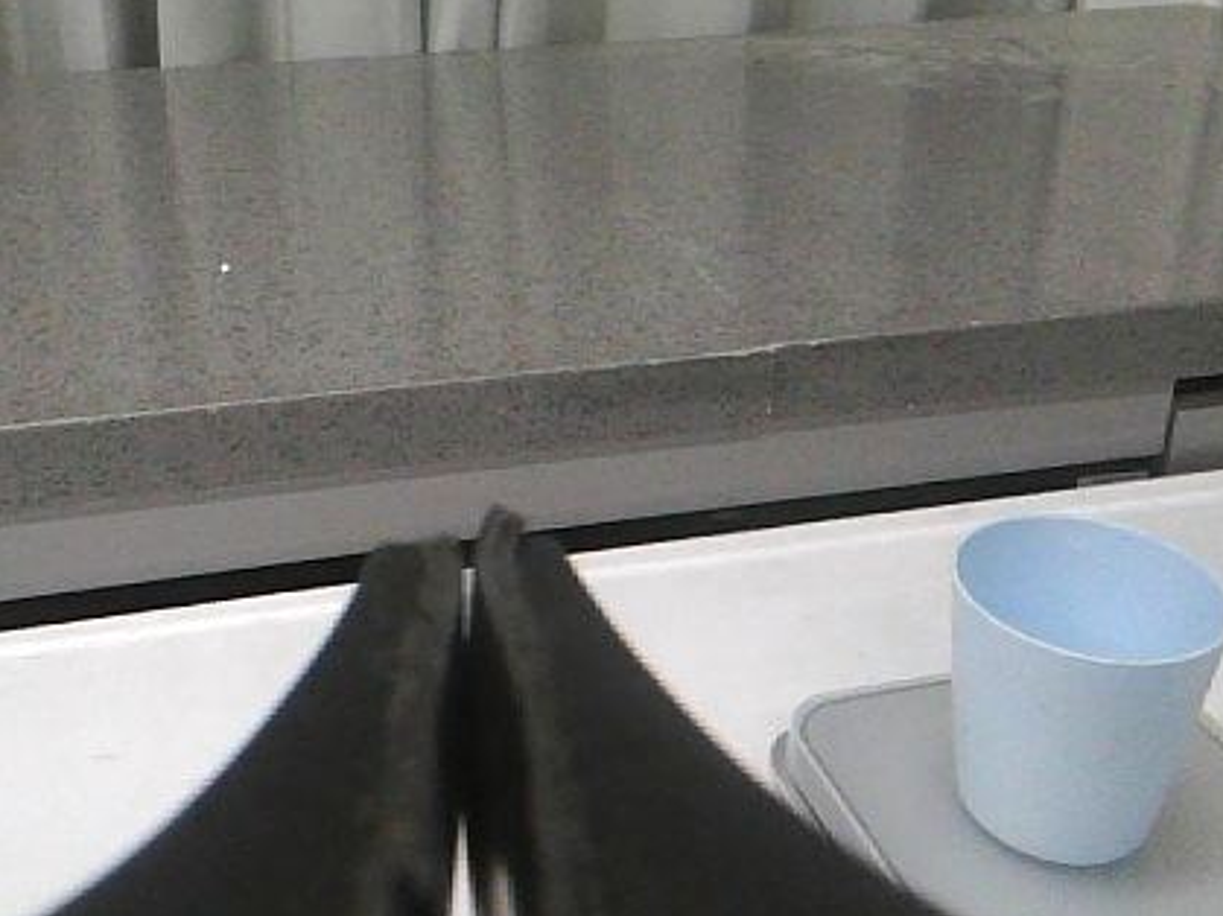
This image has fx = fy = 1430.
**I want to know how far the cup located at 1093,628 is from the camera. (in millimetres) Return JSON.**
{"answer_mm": 447}

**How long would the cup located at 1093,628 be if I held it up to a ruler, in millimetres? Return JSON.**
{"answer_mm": 101}

